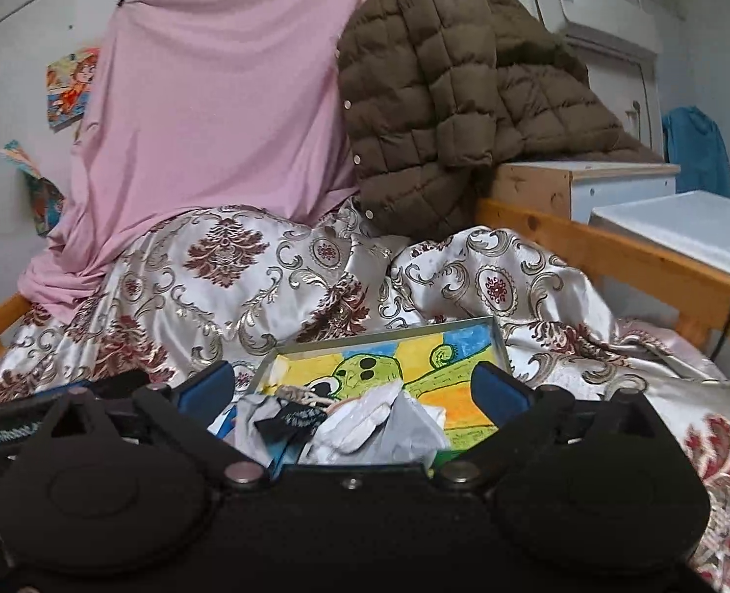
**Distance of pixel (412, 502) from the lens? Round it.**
about 0.05m

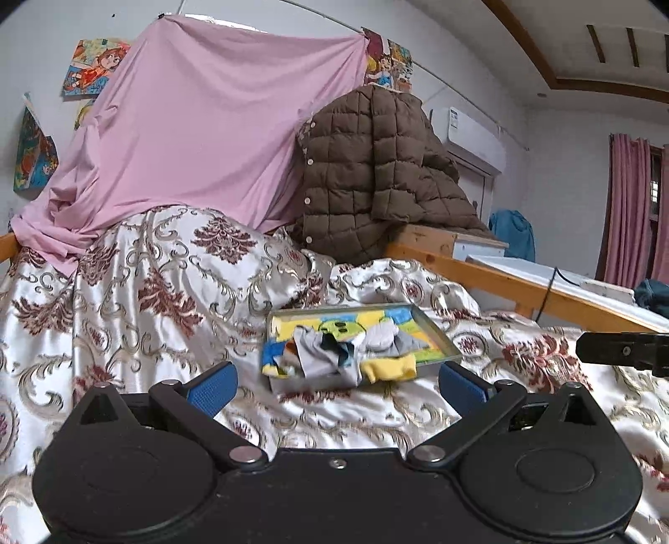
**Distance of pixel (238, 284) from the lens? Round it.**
about 0.67m

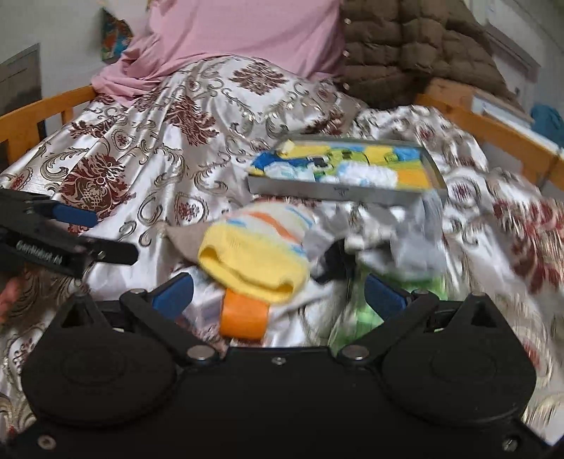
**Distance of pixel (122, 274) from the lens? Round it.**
about 0.32m

